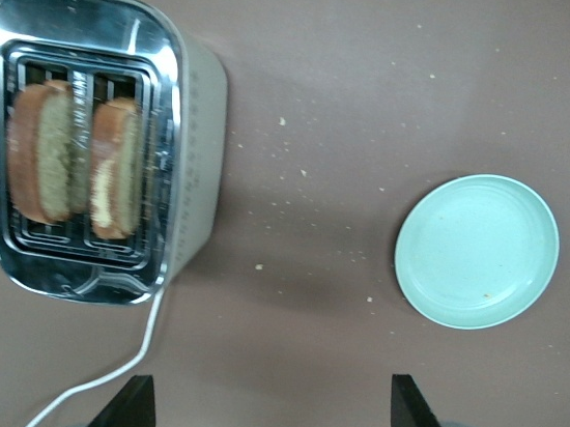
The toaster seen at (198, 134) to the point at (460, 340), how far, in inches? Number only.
16.9

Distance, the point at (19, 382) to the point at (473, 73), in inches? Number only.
28.9

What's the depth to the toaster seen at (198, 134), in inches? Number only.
14.3

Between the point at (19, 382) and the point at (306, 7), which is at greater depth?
point at (19, 382)

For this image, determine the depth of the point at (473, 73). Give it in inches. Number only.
18.0

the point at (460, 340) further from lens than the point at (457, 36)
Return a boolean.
True

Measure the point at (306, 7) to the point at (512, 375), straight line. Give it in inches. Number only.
21.5

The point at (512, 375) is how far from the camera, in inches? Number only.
21.0

